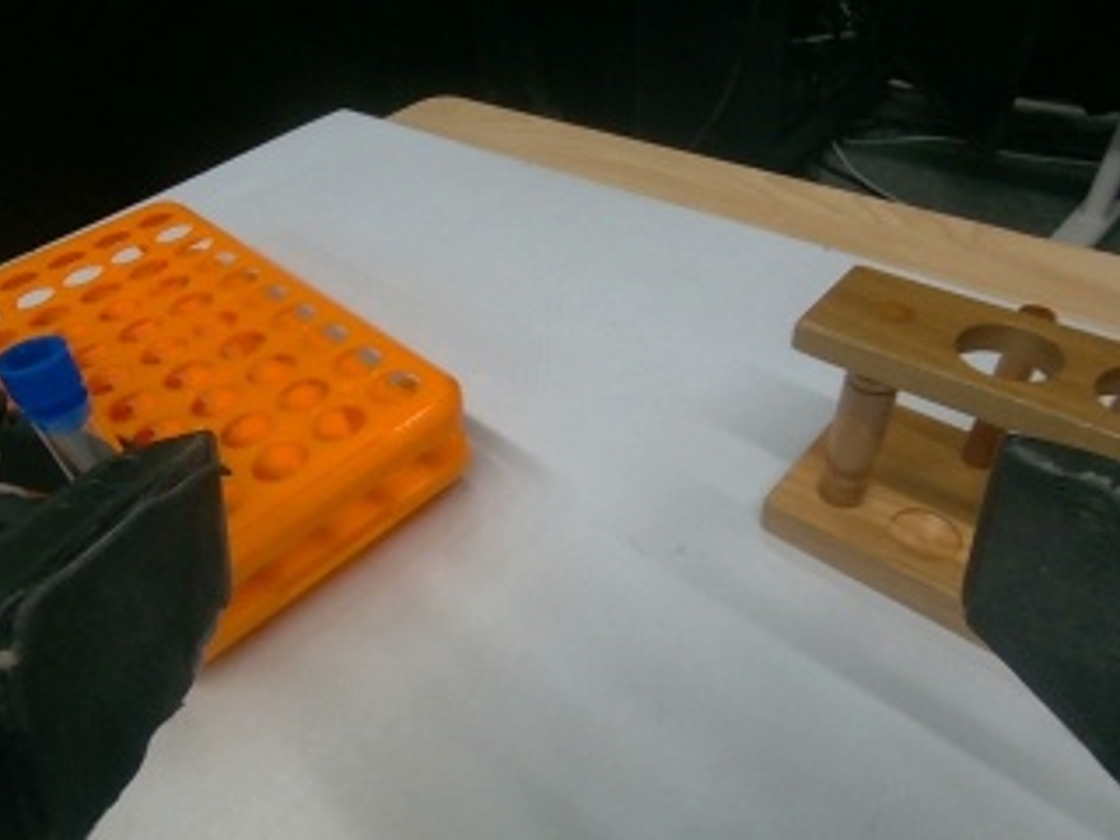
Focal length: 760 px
**Question:** Which direction, right or left, would a camera pan that heads toward the wooden tube rack at pixel (x=876, y=498)?
1: right 2: left
**Answer:** 1

**Question:** If this photo were rotated 360 degrees, which side would the orange rack at pixel (x=215, y=348) be on, right or left?
1: right 2: left
**Answer:** 2

